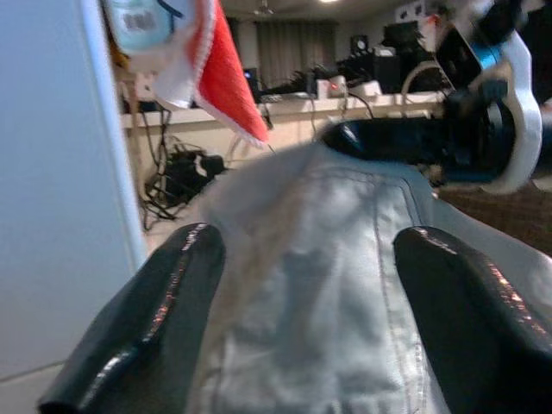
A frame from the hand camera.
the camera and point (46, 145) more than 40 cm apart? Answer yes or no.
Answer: No
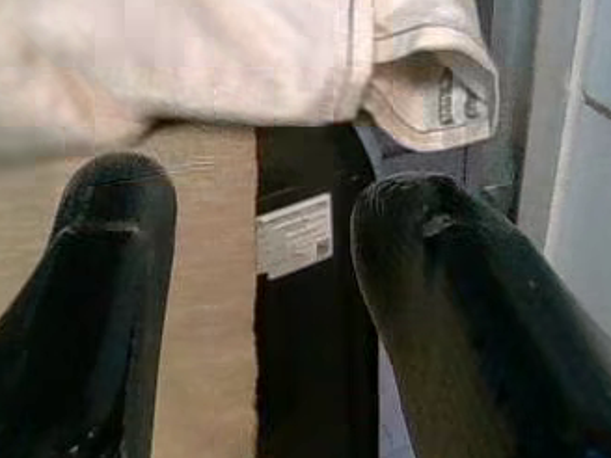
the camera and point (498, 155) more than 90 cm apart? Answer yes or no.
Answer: No
